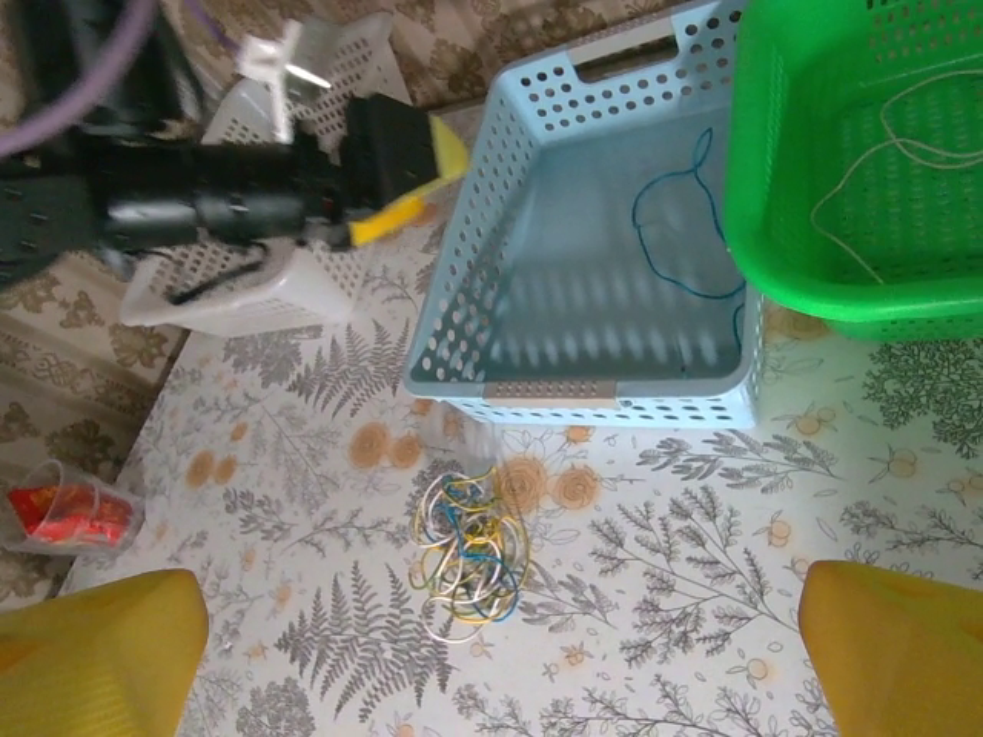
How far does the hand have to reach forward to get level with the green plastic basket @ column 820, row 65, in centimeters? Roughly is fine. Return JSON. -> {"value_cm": 37}
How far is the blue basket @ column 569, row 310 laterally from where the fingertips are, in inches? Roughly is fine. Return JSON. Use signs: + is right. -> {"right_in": 2}
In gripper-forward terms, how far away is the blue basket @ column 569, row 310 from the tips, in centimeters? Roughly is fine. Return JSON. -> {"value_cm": 35}
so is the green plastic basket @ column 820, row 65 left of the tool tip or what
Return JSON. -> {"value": false}
